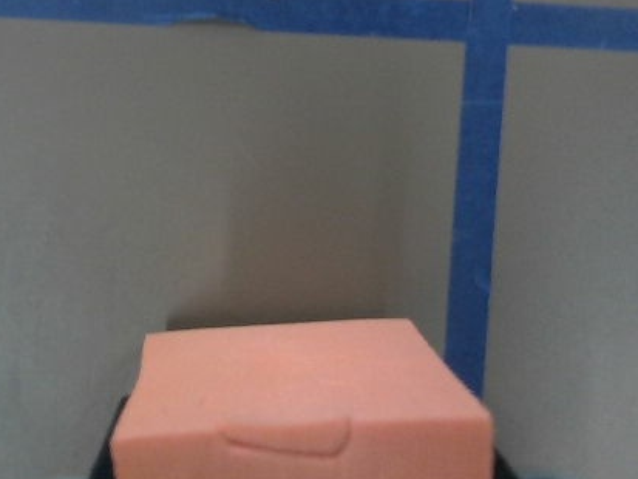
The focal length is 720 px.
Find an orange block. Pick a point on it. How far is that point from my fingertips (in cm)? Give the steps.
Where the fingertips would meet: pixel (286, 430), depth ~ 16.0 cm
Orange block: pixel (317, 431), depth ~ 11.4 cm
Ahead = object depth - fingertip depth = 11.4 - 16.0 = -4.6 cm
Right of the fingertips ~ 0.1 cm
Down from the fingertips ~ -1.6 cm
Straight-line distance = sqrt(ahead**2 + right**2 + down**2) = sqrt((-4.6)**2 + 0.1**2 + (-1.6)**2) = 4.9 cm
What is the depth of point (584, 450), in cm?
17.4
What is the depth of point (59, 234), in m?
0.171
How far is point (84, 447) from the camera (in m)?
0.175
